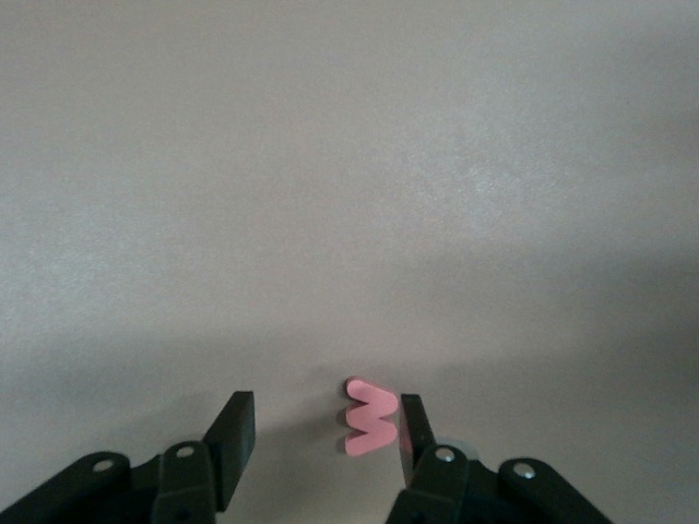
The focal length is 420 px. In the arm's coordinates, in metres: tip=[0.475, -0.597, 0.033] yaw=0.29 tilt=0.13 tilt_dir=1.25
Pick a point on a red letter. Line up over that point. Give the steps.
Red letter: pixel (370, 417)
Spot straight below the gripper: (325, 397)
Offset right in the image ≈ 0.021 m
Offset up in the image ≈ -0.008 m
Image right, in the arm's axes = (cos(yaw), sin(yaw)) = (cos(0.29), sin(0.29)) = (0.958, 0.286)
Image up, in the arm's axes = (-sin(yaw), cos(yaw)) = (-0.286, 0.958)
Move = offset right × image right + offset up × image up = 0.021 × (0.958, 0.286) + (-0.008) × (-0.286, 0.958) = (0.022, -0.002) m
New position = tip + move = (0.475, -0.597) + (0.022, -0.002) = (0.497, -0.599) m
Length of the move = √(0.022² + (-0.002)²) = 0.022 m
Lined up already (within 0.02 m)? 0.022 ≥ 0.02, so no
